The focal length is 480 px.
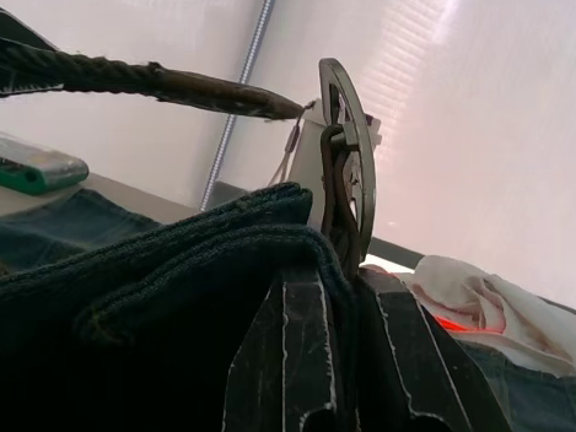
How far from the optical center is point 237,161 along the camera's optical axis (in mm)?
826

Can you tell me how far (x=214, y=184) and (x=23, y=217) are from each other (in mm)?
420

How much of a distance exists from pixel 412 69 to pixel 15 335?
0.79 meters

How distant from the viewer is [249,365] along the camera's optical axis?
6.7 centimetres

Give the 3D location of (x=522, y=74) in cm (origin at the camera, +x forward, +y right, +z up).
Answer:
(77.3, 38.4, 23.1)

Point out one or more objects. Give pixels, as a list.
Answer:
- buckle [344, 167]

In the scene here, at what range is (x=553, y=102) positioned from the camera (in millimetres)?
774

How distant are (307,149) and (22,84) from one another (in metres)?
0.38

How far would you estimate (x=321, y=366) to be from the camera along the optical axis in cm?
6.1

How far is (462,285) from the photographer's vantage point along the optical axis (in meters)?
0.55

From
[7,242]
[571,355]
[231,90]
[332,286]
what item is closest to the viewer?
[332,286]

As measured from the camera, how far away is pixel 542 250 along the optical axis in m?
0.78

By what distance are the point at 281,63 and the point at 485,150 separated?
0.37 meters

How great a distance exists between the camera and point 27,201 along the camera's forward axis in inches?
18.93

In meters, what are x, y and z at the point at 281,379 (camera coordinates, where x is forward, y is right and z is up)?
(0.061, -0.001, -0.021)

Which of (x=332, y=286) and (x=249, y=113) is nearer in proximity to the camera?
(x=332, y=286)

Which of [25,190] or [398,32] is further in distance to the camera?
[398,32]

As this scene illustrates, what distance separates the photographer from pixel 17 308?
0.306 feet
